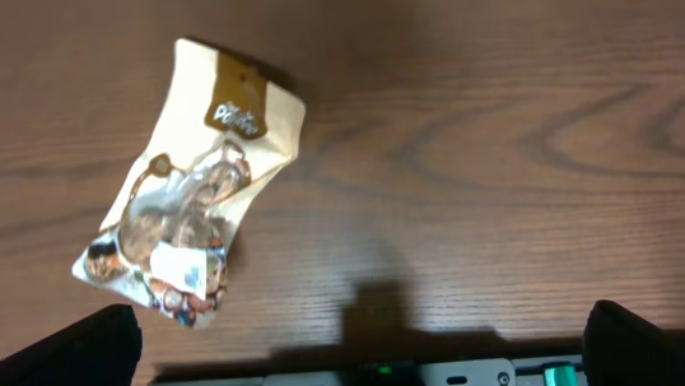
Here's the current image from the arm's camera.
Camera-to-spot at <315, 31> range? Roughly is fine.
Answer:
37 cm
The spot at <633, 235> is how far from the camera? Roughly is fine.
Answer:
34 cm
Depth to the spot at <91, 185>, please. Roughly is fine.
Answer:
38 cm
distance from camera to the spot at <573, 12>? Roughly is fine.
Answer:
35 cm
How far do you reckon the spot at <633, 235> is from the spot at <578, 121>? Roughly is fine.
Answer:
10 cm
